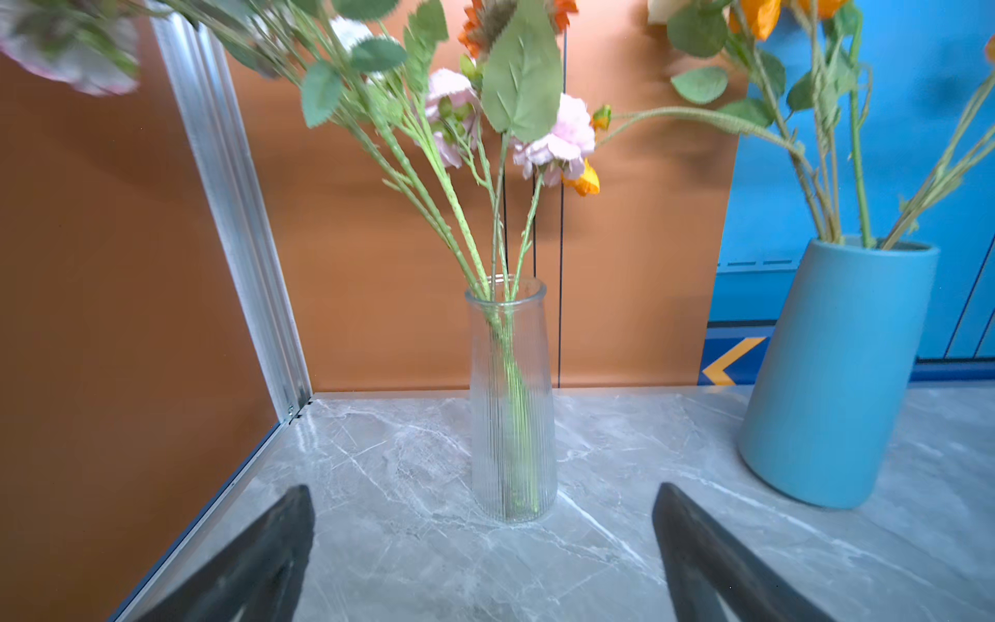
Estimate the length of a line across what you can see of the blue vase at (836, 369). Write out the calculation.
True span ~ 21.1 cm
Edges: (793, 497), (877, 250)
Span in pixels = sqrt((877 - 793)**2 + (497 - 250)**2) = 261 px
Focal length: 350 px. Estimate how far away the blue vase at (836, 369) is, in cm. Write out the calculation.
Distance from the camera = focal length * true span / span in pixels = 350 * 21.1 / 261 = 28.3 cm
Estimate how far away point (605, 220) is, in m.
0.448
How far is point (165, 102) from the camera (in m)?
0.373
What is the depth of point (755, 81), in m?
0.317
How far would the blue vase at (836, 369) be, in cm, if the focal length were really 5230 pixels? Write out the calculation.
Distance from the camera = focal length * true span / span in pixels = 5230 * 21.1 / 261 = 422.8 cm
